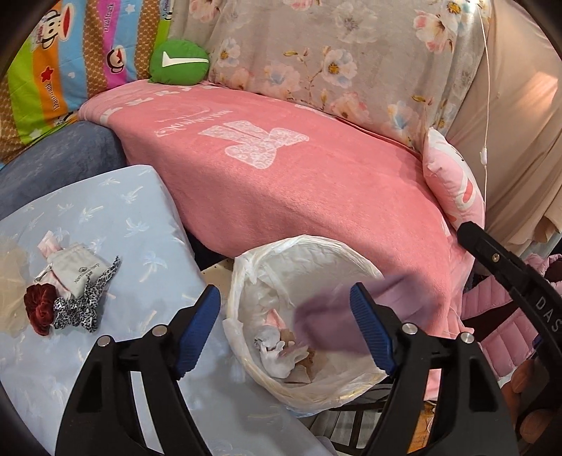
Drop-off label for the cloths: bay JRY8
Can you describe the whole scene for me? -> I see a bed-like surface with a patterned pale grey-blue cover on the left, where a few small crumpled cloths lie in a group. An open, whitish container with some pieces of fabric inside stands next to a large pink-covered surface, with floral and brightly printed fabrics hanging behind. Black gripper parts show at the bottom and right of the view, and something purple is blurred over the container.
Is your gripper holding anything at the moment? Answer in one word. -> Unclear
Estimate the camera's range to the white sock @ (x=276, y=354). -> 0.395 m
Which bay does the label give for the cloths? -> Bay JRY8
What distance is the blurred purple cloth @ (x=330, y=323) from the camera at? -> 0.406 m
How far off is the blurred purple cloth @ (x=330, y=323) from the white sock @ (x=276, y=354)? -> 0.131 m
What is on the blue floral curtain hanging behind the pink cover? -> The floral curtain behind the pink cover is a pale beige-pink, not blue, and it has flowers on it.
